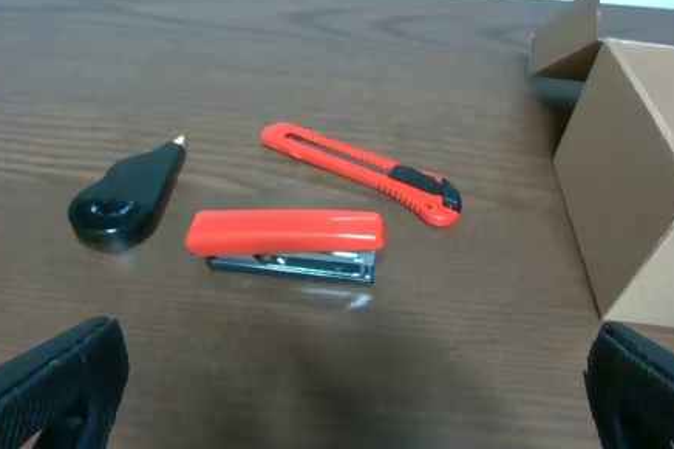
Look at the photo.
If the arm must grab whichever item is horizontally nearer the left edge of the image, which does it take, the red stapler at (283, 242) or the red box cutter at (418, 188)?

the red stapler

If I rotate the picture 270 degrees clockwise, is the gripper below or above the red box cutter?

below

